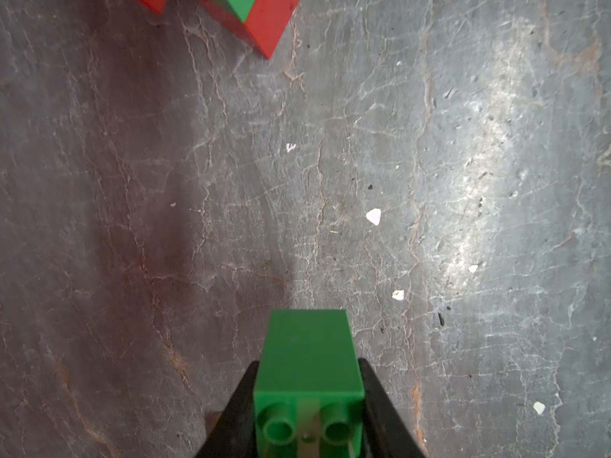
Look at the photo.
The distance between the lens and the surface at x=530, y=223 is 13.7 centimetres.
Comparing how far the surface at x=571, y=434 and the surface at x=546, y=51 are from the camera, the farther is the surface at x=571, y=434.
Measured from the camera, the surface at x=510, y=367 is 15.9 centimetres away.
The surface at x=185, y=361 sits 18.7 centimetres from the camera.
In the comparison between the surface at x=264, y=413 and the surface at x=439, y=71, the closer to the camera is the surface at x=264, y=413.
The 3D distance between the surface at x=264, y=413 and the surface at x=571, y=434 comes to 22.0 centimetres.
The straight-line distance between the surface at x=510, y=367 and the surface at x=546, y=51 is 16.4 centimetres.
